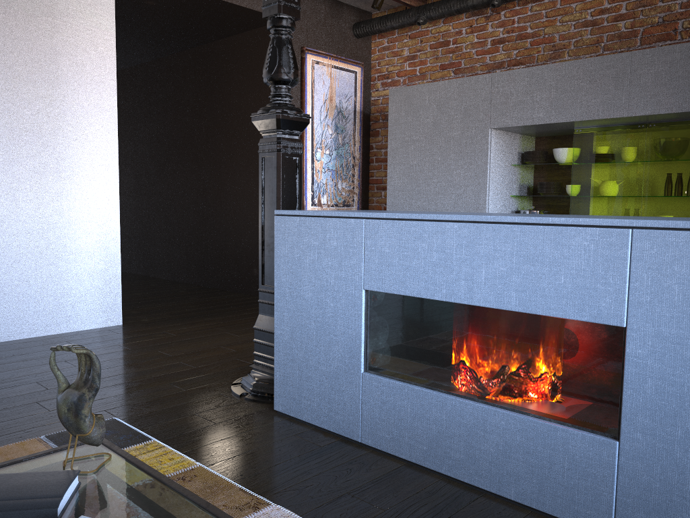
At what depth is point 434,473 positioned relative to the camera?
1.94 meters

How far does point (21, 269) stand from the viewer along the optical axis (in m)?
3.71

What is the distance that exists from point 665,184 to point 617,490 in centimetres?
285

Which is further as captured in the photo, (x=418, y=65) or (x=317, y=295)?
(x=418, y=65)

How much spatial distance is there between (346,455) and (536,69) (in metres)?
3.03

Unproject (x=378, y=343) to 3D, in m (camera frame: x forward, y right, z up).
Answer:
(2.09, 0.12, -0.28)

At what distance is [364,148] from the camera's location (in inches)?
233

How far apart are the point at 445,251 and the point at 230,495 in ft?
3.19

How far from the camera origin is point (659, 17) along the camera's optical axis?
4.11 metres

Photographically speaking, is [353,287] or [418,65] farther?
[418,65]

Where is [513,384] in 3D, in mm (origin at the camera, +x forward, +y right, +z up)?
(1741, 492, -353)

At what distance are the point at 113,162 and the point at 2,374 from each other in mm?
1668

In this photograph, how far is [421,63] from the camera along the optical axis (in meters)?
5.48

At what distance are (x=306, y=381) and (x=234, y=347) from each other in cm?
136

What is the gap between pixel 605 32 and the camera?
172 inches

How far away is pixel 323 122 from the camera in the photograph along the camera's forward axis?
17.7ft

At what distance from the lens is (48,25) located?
3712 millimetres

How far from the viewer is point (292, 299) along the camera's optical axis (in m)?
2.36

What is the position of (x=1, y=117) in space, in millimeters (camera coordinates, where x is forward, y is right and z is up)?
(3561, -2050, 864)

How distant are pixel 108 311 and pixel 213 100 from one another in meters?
2.61

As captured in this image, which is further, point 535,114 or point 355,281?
point 535,114

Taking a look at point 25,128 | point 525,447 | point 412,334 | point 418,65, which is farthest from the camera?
point 418,65

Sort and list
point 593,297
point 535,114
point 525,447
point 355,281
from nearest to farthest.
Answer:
1. point 593,297
2. point 525,447
3. point 355,281
4. point 535,114
